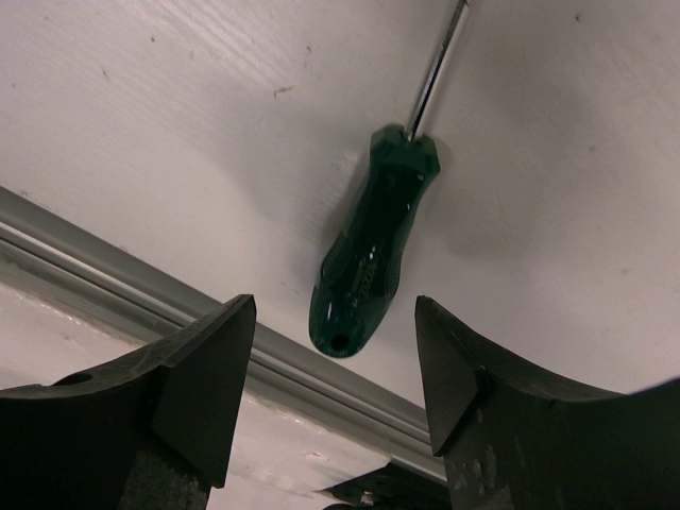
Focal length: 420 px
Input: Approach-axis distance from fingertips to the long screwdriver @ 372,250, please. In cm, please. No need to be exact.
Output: around 1 centimeter
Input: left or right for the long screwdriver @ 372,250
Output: right
